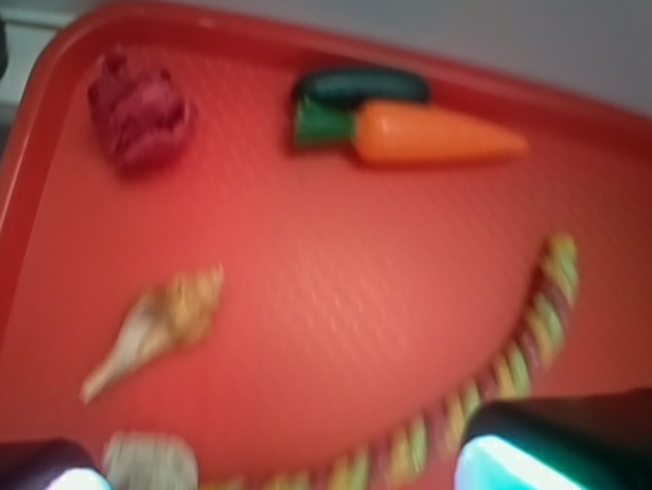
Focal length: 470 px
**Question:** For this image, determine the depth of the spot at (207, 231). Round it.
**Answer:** 9in

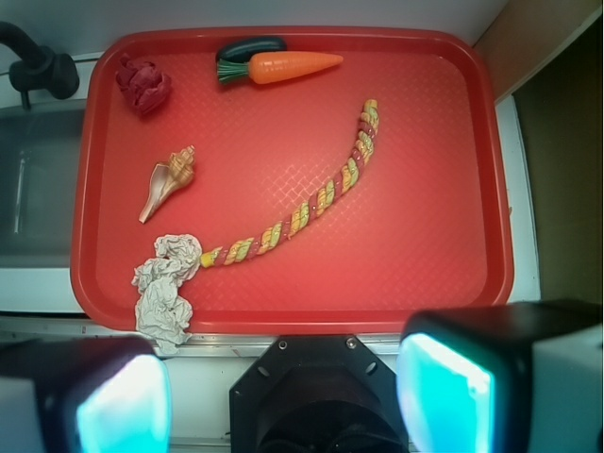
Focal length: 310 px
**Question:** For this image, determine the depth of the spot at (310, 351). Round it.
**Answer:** 10in

